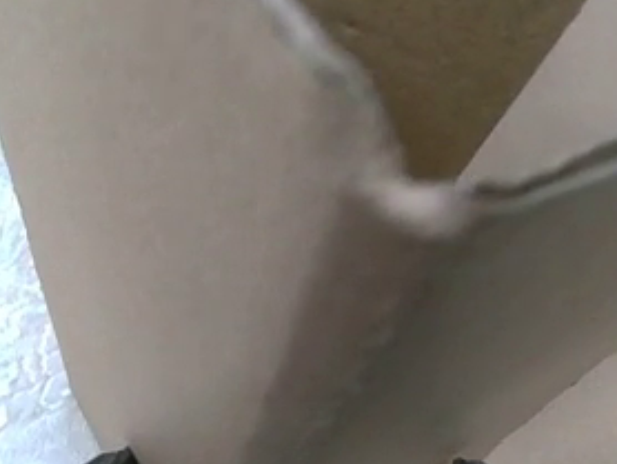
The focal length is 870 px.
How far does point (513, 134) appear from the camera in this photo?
0.886ft

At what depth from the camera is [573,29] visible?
0.296 m

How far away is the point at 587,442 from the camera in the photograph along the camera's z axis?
8.83 inches

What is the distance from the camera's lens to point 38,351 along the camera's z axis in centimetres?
21.0

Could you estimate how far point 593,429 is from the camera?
22.6 centimetres

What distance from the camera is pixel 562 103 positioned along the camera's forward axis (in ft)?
0.917
